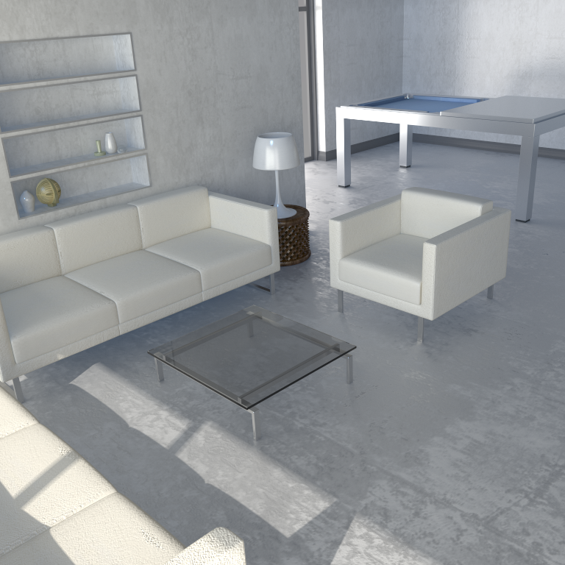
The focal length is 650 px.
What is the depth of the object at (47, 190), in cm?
406.2
